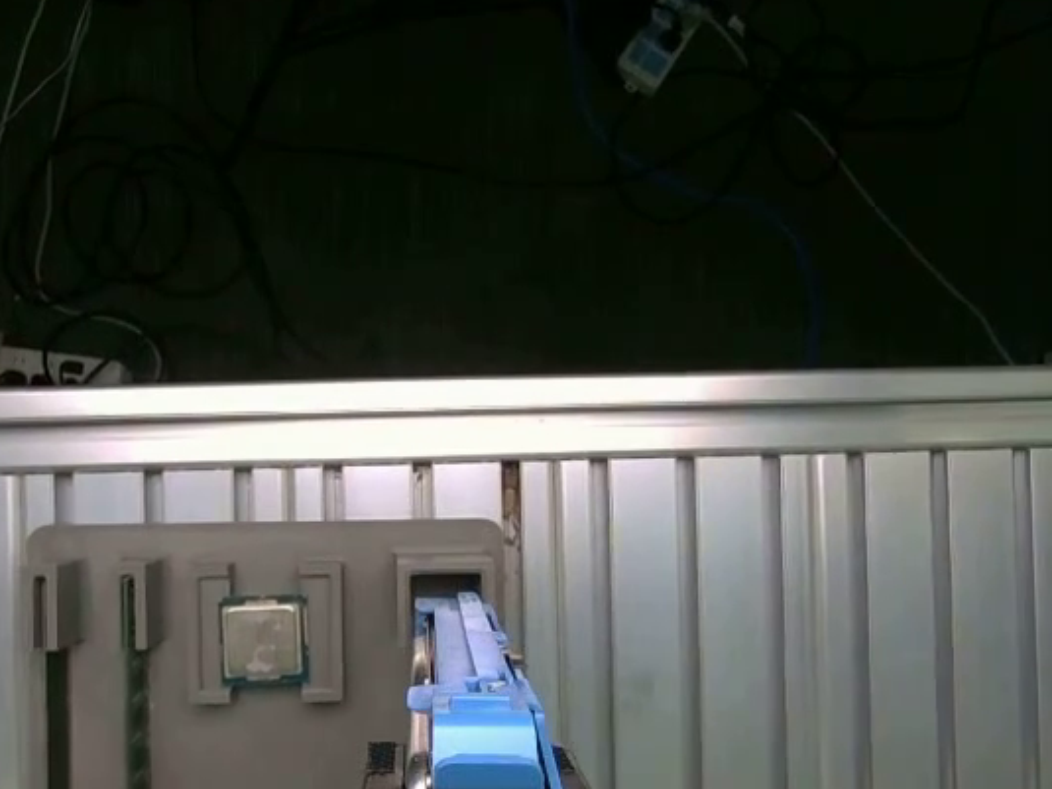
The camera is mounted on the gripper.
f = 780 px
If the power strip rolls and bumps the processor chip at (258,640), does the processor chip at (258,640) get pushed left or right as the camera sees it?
right
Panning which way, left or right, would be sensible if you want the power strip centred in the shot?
left
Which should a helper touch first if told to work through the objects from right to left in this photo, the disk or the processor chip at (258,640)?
the disk
